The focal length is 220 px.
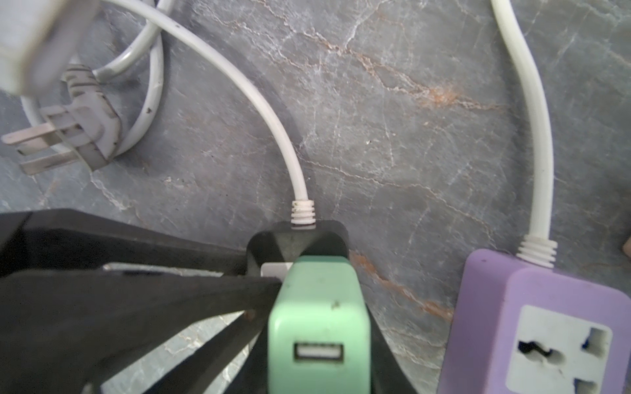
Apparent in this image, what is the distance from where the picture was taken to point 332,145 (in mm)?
133

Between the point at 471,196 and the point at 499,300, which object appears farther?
the point at 471,196

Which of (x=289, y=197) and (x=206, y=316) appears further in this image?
(x=289, y=197)

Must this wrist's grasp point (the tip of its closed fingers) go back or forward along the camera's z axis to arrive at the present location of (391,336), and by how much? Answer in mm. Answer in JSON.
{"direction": "forward", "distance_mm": 32}

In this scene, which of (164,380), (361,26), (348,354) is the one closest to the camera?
(348,354)

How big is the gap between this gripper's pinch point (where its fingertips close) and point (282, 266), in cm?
2.5

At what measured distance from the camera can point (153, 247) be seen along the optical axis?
0.288ft

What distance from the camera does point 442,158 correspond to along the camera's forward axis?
126mm

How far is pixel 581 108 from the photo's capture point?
0.12 meters

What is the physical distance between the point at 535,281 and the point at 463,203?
44 mm

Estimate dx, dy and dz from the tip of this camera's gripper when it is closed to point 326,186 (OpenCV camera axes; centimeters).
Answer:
(0.6, -5.2, 3.8)

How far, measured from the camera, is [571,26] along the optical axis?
120 mm

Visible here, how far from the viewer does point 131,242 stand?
0.08 meters

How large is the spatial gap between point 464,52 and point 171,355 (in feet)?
0.81

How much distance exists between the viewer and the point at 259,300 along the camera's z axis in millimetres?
91

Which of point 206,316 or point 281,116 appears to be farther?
point 281,116

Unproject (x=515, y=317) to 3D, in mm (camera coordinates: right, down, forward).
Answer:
(81, 50, 91)

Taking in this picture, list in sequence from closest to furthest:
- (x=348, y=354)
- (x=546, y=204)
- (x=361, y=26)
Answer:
(x=348, y=354)
(x=546, y=204)
(x=361, y=26)

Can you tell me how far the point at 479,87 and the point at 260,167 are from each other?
133mm

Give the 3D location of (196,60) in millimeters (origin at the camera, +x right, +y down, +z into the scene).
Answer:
(-80, -79, 145)

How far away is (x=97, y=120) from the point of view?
0.410 ft

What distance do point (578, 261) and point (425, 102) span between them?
112 mm

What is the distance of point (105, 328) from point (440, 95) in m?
0.16

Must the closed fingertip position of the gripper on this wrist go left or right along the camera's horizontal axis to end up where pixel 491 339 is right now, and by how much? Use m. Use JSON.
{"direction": "right", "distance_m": 0.074}

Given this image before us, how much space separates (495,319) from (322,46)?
0.517 feet

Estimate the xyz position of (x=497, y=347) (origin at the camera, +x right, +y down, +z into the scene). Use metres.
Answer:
(0.074, 0.061, 0.092)

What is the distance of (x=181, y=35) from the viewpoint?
0.13 m
